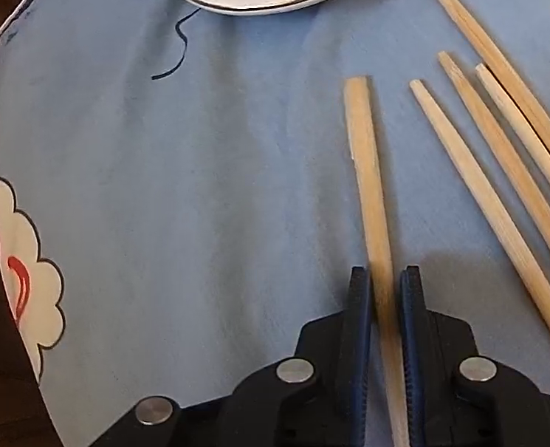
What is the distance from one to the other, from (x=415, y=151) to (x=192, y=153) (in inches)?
2.81

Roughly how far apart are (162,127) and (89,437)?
11.4 centimetres

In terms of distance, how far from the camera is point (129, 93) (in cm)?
15.8

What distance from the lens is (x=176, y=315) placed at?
5.43 inches

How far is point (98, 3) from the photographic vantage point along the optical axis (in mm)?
173

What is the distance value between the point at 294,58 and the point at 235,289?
0.077 metres

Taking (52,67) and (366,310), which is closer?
(366,310)

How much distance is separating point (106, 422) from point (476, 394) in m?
0.126

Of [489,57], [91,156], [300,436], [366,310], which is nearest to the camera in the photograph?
[300,436]

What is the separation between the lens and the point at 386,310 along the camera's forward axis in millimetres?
121

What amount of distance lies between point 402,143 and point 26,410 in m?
0.190

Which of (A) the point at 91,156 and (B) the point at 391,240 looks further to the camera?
(A) the point at 91,156

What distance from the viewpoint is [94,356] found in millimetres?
148

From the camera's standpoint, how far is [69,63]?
0.169 m

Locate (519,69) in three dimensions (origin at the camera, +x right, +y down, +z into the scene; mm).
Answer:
(77, -49, 124)

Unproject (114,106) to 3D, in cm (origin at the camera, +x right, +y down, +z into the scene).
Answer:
(-6.2, -4.1, 15.9)

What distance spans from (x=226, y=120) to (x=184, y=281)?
0.175 feet

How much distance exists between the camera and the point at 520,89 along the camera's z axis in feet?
0.397

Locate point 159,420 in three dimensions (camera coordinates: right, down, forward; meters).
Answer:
(-0.022, 0.035, 0.074)

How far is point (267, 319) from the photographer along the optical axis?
131mm

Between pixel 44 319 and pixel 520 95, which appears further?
pixel 44 319

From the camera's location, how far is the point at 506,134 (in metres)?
0.122

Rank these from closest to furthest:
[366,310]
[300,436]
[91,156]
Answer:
[300,436]
[366,310]
[91,156]
